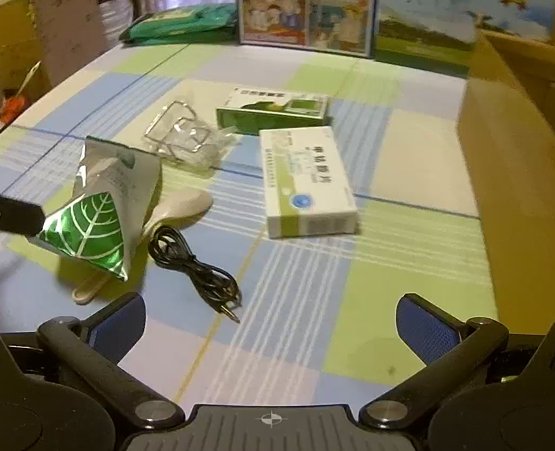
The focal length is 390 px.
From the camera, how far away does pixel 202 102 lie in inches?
18.82

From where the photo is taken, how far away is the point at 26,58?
98.8 centimetres

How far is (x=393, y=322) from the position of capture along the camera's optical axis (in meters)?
0.260

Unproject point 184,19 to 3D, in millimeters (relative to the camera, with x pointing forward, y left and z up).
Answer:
(601, 159, 350)

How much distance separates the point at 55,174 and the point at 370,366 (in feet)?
1.185

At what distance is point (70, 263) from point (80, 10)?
1249 mm

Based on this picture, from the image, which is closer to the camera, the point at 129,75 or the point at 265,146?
the point at 265,146

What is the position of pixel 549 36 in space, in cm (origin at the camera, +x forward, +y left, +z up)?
(43.1, -40.2, 26.9)

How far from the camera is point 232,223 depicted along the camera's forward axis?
0.330 metres

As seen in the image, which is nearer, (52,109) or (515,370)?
(515,370)

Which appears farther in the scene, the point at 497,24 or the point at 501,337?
the point at 497,24

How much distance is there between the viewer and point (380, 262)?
298 millimetres

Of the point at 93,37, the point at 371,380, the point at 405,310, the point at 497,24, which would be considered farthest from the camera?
the point at 93,37

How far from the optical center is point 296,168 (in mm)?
340

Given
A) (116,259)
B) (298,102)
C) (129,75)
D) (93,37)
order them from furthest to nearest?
(93,37)
(129,75)
(298,102)
(116,259)

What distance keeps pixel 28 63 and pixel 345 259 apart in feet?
3.977

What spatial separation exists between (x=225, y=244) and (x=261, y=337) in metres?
0.089

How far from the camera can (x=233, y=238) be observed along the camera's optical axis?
319 mm

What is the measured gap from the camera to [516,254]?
0.235m

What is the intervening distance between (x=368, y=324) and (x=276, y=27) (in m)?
0.501

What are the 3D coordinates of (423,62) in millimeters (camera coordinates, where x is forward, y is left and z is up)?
(541, -224, 246)

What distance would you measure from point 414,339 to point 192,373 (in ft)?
0.519

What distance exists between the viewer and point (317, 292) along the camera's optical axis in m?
0.280
